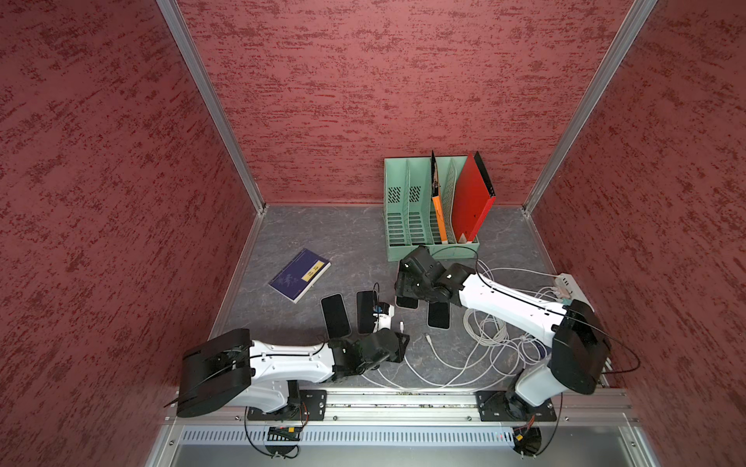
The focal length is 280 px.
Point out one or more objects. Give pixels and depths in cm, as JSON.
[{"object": "red folder", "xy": [469, 197], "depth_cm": 99.9}, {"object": "orange folder", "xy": [434, 178], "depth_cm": 90.1}]
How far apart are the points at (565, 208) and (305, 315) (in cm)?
100.2
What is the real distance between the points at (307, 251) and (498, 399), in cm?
77.7
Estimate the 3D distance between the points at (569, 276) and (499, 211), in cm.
36.3
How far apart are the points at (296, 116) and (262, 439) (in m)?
0.945
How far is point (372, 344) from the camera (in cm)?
59.8
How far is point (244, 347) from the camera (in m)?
0.473
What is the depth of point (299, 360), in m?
0.520
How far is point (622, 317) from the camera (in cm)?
79.3
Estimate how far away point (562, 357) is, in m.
0.445
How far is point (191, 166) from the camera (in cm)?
82.6
